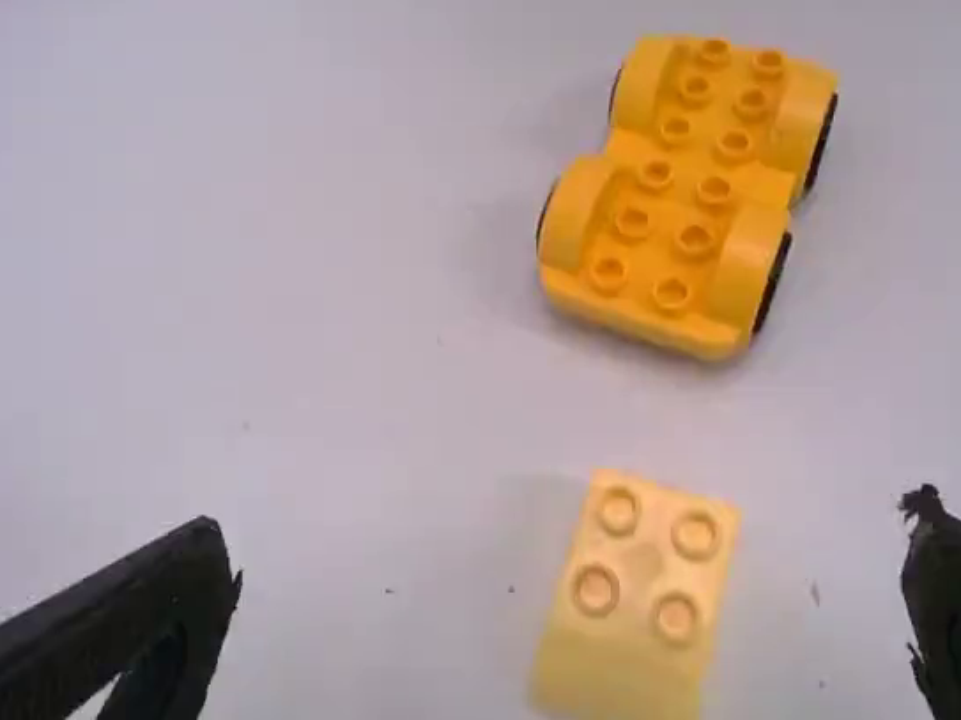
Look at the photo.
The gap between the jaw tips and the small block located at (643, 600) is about 41 mm.
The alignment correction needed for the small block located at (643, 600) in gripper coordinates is 14 mm to the right and 33 mm down.
